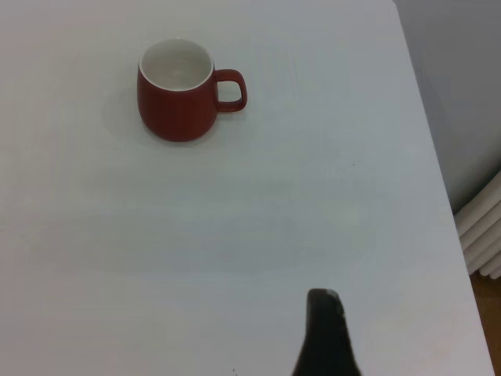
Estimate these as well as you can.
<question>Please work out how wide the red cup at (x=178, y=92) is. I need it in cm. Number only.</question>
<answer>10.1</answer>
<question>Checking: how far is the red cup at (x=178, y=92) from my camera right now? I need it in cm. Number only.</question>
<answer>48.3</answer>
